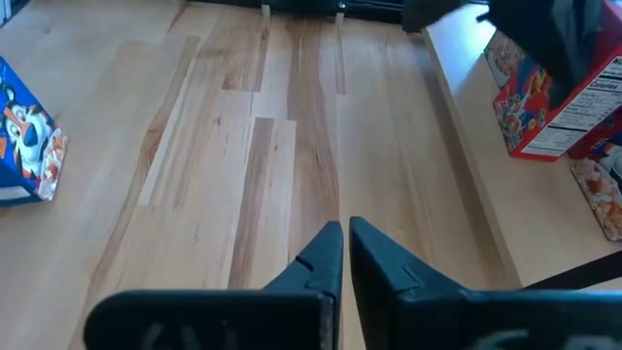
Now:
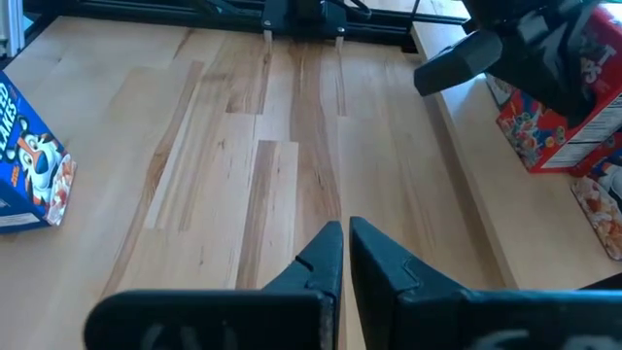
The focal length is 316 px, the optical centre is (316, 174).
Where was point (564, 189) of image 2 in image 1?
[563, 171]
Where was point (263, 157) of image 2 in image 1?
[260, 135]
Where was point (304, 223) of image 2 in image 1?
[301, 201]
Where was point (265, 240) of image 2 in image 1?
[262, 218]
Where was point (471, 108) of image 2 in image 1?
[473, 88]
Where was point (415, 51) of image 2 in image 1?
[417, 30]
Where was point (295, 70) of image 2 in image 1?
[294, 47]
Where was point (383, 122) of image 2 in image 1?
[383, 102]
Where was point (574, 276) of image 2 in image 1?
[572, 260]
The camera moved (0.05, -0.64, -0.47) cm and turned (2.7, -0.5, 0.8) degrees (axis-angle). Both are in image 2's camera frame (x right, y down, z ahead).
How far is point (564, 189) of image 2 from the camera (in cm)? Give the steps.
In image 1: (563, 171)
Lens distortion: small
Corrected for the turn = (563, 171) rotated by (-2.7, 0.5, -0.8) degrees = (568, 182)
Disparity in y = 182 − 189 = -7 px, too small to triangulate
Depth by eye ≈ 28.3 cm
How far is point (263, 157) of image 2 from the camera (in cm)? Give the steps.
In image 1: (260, 135)
Lens distortion: small
Corrected for the turn = (260, 135) rotated by (-2.7, 0.5, -0.8) degrees = (263, 151)
Disparity in y = 151 − 157 = -6 px, too small to triangulate
Depth by eye ≈ 33.1 cm
